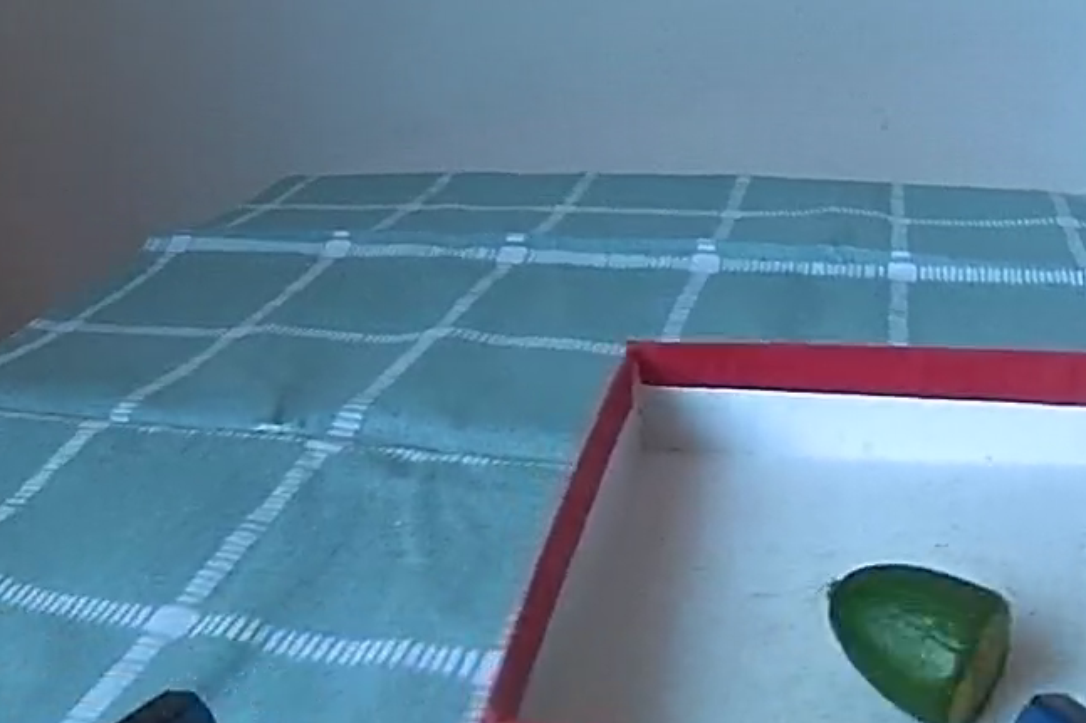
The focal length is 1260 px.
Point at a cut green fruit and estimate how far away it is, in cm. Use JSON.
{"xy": [927, 638], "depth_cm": 24.8}
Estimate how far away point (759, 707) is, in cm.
26.7
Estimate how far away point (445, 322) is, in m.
0.512
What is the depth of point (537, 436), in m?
0.404
